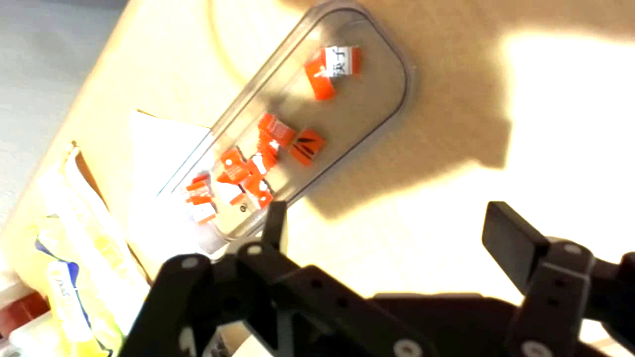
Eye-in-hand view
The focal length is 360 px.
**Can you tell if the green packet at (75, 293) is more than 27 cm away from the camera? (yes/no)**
yes

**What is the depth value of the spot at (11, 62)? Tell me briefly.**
Its depth is about 81.1 cm.

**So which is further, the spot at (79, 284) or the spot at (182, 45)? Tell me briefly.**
The spot at (79, 284) is deeper.

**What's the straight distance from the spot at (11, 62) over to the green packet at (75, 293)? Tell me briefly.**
Somewhere around 66.7 cm.

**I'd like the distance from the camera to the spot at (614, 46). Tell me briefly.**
Its depth is about 19.5 cm.

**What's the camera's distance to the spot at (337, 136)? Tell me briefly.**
Maybe 28.1 cm.

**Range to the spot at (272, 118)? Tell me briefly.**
Around 29.3 cm.

